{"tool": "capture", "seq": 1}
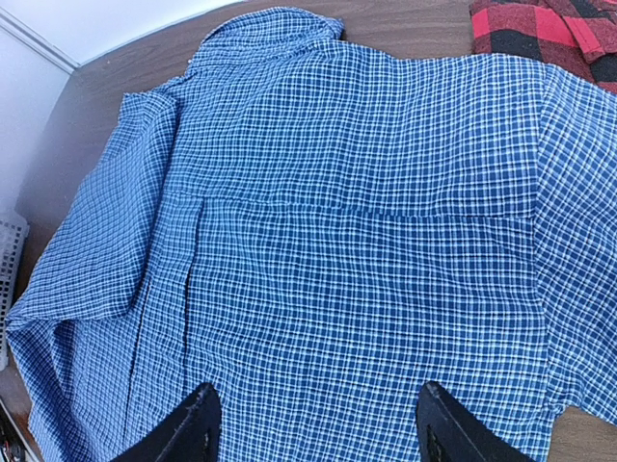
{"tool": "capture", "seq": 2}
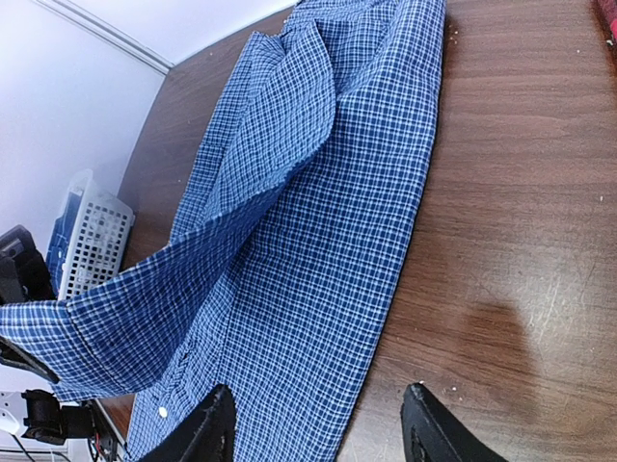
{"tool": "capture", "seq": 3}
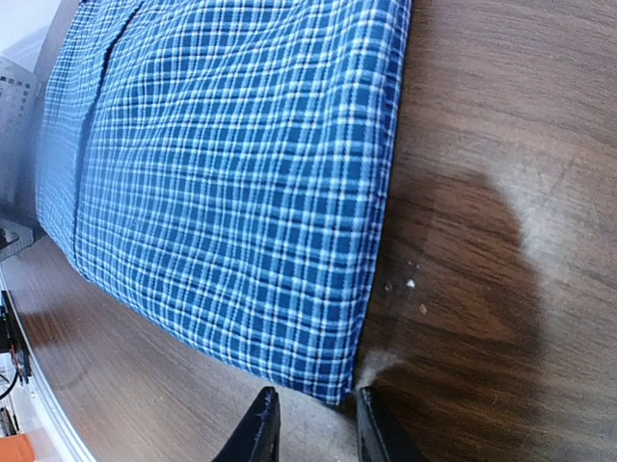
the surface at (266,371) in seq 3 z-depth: 91 mm.
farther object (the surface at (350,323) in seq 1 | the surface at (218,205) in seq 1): The surface at (218,205) in seq 1.
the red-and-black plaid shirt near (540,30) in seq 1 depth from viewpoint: 163 mm.
